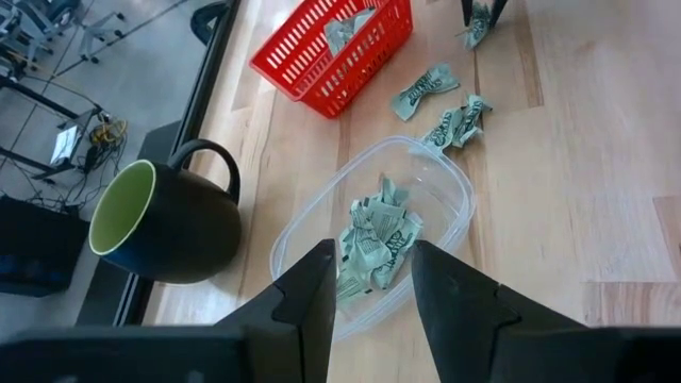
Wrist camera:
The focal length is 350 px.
Starting from the middle of the photo, should the arm slide right or left to touch the dark green mug?
Answer:
Left.
If the robot kept only the right half of the image, would the dark green mug still be visible?
Answer:
No.
